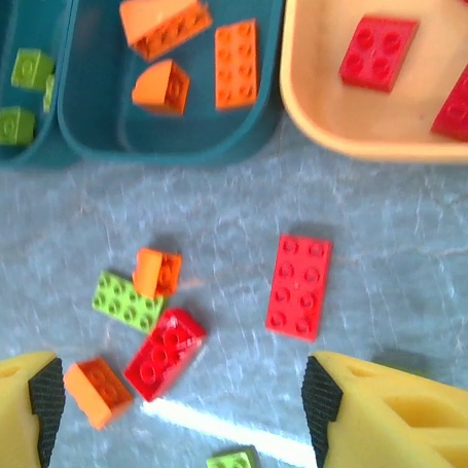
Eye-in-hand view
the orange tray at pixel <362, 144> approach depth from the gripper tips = 13 cm
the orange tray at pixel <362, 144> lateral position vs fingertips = 9 cm right
